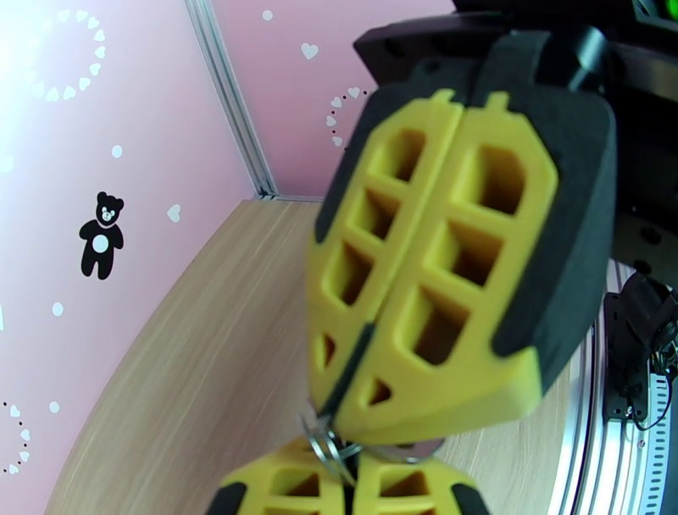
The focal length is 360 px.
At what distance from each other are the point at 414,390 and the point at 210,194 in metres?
0.759

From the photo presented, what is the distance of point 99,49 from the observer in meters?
0.400

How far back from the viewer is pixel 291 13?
51.8 cm

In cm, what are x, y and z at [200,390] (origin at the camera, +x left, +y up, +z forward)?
(21.5, -18.4, 46.6)

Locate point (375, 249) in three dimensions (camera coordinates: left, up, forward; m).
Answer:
(-0.005, 0.003, 0.063)

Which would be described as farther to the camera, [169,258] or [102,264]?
[169,258]

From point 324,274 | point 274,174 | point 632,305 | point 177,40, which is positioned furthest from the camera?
point 274,174

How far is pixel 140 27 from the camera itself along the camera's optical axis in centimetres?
45.7

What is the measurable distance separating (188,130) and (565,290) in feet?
2.452

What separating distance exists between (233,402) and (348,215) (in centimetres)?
45.0

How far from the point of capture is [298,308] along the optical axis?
1.760 feet

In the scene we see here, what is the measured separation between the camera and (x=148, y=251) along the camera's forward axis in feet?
1.953

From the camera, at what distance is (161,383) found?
1.592 feet

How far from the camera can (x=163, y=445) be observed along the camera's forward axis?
0.405m

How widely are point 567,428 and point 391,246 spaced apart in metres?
0.406

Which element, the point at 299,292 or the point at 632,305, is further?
the point at 299,292

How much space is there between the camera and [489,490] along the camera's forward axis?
0.294 meters

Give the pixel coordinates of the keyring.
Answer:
[324, 442]
